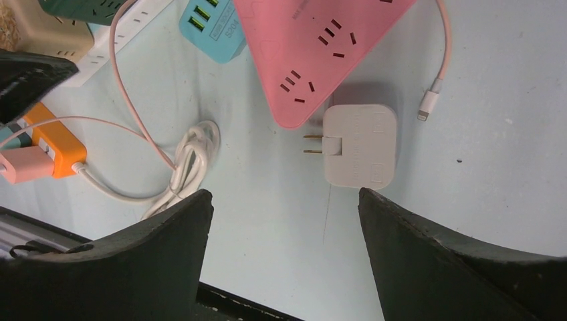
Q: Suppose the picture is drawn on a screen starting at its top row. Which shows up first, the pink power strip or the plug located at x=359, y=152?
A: the pink power strip
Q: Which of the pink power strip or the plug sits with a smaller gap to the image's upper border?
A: the pink power strip
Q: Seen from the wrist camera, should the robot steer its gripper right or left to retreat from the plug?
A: left
